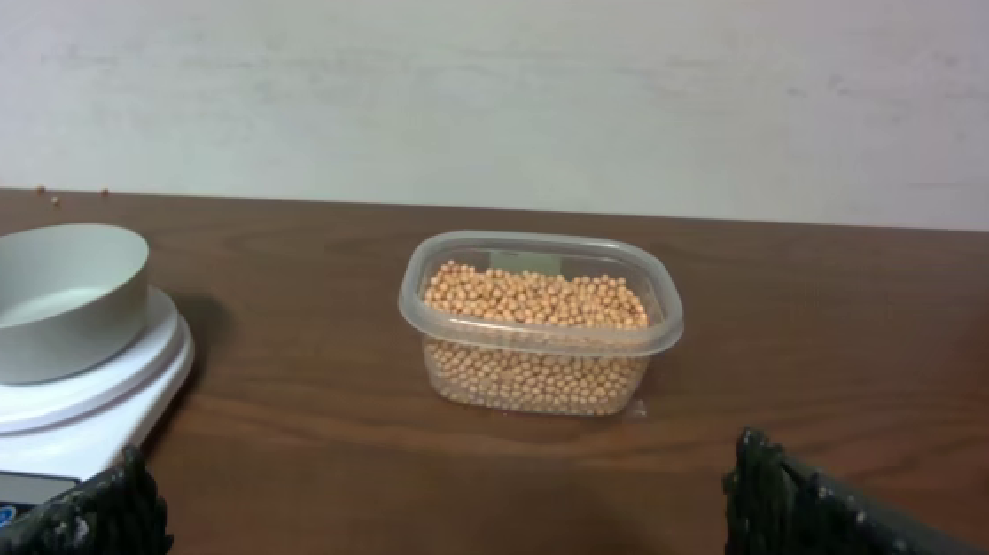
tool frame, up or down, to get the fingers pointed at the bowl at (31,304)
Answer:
Down
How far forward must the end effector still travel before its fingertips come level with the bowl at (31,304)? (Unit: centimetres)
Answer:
25.6 cm
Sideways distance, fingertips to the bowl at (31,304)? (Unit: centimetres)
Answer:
Left: 25.8 cm
